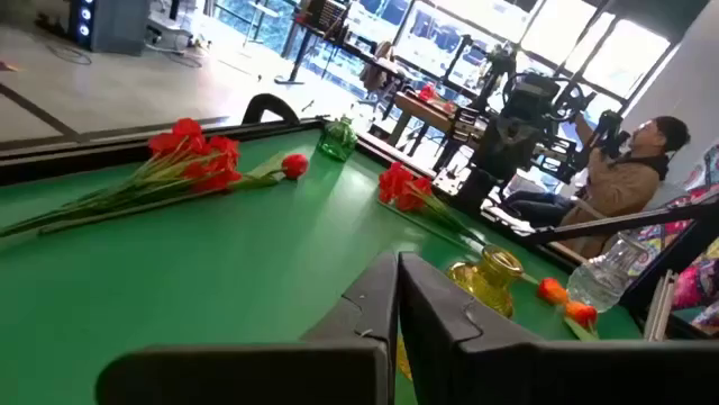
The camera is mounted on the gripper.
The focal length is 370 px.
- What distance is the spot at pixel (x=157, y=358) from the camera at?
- Approx. 35 millimetres
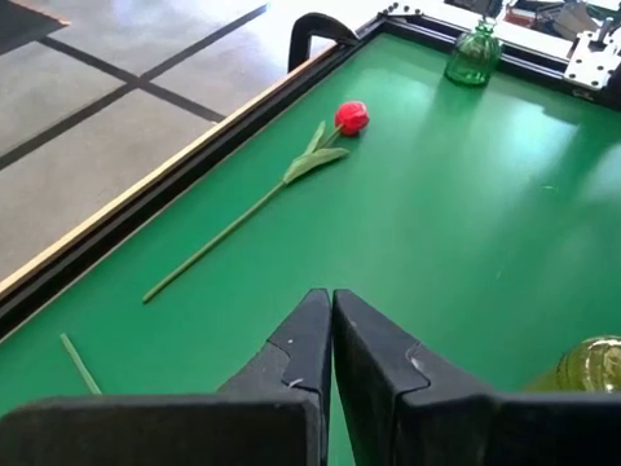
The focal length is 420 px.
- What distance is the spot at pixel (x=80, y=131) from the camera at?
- Approx. 1754 millimetres
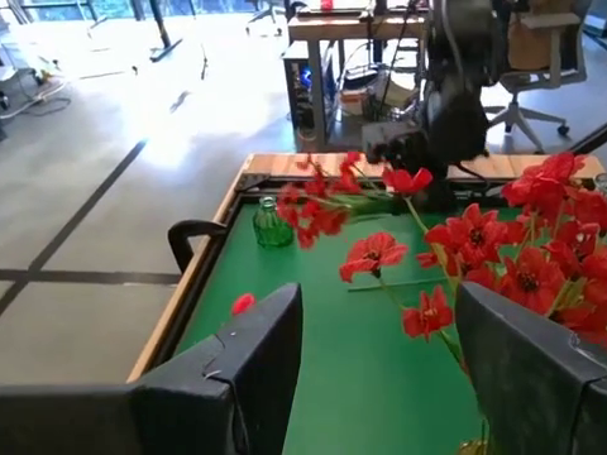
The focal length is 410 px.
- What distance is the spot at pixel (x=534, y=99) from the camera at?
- Approx. 2873 millimetres
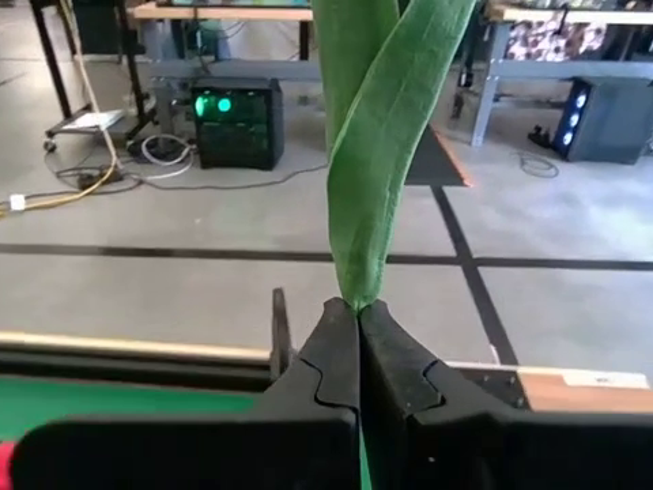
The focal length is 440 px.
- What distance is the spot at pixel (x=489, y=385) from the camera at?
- Approx. 335 millimetres
